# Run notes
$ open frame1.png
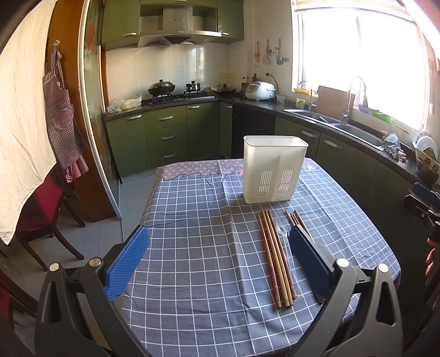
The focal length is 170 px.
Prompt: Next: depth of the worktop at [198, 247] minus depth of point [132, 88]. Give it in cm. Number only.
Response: -139

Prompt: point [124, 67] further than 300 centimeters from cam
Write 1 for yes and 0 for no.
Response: 0

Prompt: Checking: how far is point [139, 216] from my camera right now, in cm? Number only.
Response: 134

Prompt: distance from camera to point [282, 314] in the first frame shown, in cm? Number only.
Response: 19

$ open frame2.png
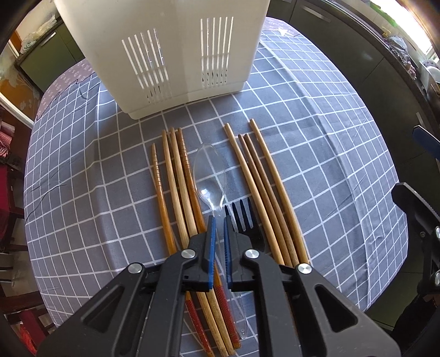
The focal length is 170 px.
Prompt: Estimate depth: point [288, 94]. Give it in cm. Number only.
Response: 18

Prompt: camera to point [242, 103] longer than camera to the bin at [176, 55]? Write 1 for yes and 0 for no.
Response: 1

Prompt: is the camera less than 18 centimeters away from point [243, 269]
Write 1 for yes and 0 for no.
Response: 1

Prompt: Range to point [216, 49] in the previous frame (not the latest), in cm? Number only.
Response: 192

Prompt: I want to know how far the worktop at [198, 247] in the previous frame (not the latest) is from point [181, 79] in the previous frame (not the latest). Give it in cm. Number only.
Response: 225

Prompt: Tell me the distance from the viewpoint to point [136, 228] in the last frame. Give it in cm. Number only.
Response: 13

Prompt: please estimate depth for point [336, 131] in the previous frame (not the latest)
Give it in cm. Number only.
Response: 79

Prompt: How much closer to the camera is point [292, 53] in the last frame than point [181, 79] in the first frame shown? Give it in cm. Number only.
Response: 175

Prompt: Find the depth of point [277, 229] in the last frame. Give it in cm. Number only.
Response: 13

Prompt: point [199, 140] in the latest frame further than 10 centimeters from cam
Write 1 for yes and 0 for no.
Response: 1

